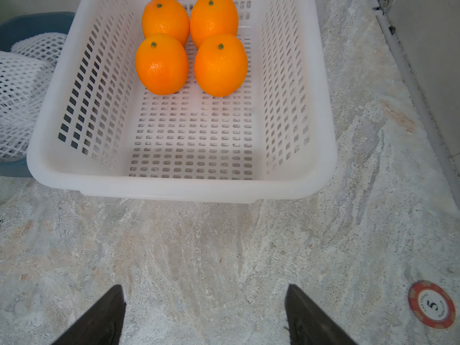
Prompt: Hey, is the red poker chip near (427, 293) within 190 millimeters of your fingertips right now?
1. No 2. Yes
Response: 1

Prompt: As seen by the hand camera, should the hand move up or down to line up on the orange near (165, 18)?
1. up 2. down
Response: 1

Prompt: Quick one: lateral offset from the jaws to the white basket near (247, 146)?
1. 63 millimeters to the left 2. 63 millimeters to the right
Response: 2

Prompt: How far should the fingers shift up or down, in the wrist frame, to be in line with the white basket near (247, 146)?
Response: 7 millimeters up.

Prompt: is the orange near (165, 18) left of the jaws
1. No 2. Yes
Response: 2

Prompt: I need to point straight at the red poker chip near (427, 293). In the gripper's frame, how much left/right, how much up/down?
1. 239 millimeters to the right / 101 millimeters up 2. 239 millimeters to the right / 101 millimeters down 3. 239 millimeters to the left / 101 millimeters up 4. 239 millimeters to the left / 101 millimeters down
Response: 2

